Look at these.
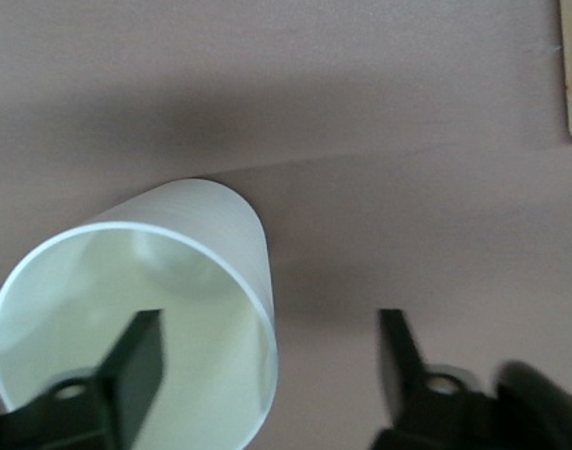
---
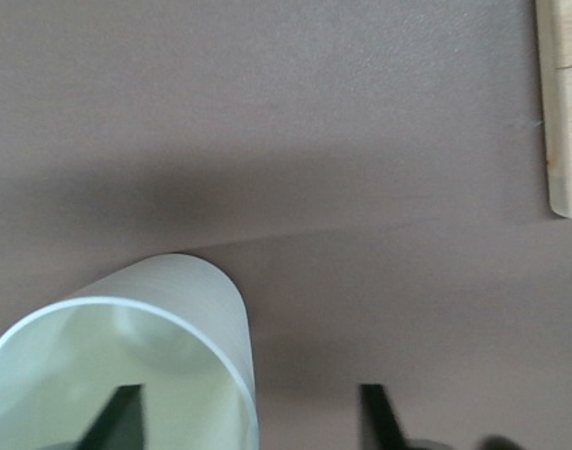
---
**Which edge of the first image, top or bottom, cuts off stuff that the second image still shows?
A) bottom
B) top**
B

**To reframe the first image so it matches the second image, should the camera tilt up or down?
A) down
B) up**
B

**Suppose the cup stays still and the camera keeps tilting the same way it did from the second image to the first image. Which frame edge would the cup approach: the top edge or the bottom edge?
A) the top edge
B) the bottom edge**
A

